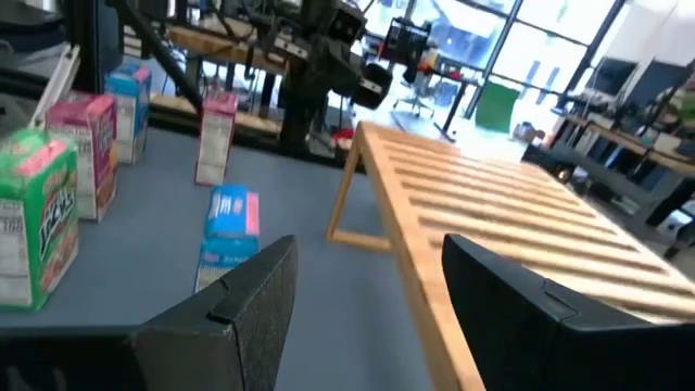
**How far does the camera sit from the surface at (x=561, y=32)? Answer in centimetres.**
401.9 centimetres.

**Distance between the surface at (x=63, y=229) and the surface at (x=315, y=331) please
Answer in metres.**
0.237 metres.

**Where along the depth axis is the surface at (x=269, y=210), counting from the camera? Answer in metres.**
0.500 metres.

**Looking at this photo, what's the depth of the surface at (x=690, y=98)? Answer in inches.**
107.2 inches.

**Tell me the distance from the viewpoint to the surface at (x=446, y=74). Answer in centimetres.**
405.3 centimetres.

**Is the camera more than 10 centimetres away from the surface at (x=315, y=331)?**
Yes.

